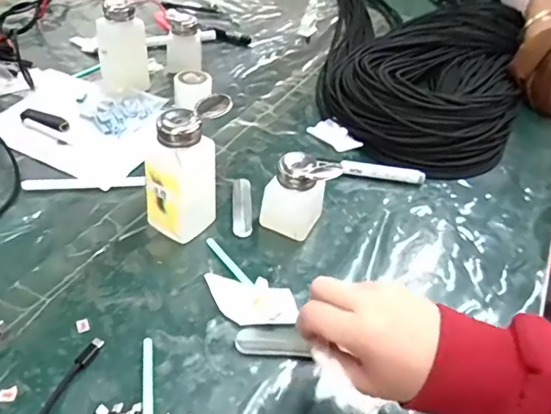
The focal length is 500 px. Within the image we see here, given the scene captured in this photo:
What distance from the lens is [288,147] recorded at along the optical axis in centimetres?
64.4

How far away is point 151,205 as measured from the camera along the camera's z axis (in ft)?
1.581

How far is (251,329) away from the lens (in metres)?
0.416

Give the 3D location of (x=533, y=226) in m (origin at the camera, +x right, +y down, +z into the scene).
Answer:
(0.280, 0.021, 0.564)

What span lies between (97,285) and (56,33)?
614mm

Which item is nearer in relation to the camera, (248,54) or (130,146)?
(130,146)

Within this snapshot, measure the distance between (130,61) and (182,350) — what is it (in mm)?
440

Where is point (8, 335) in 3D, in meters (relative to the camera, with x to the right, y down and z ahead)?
(-0.220, 0.105, 0.396)

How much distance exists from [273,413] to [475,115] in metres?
0.467

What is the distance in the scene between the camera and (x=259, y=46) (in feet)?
2.880

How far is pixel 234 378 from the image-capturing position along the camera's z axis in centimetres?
39.0

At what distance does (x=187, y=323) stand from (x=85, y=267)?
11.7 centimetres

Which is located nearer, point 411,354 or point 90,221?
point 411,354

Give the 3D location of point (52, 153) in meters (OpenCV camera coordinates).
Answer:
(-0.269, -0.065, 0.585)

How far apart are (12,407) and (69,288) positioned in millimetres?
111

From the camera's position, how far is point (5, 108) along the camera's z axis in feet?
2.110

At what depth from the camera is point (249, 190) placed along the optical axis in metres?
0.554

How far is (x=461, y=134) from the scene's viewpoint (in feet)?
2.082

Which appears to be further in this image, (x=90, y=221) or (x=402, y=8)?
(x=402, y=8)

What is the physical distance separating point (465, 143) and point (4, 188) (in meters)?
0.549

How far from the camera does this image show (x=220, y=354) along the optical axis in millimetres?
402

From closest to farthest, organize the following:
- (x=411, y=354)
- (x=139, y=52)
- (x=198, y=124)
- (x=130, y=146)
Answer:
(x=411, y=354)
(x=198, y=124)
(x=130, y=146)
(x=139, y=52)

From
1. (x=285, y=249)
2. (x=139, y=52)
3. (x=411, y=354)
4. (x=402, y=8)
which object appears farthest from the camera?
(x=402, y=8)
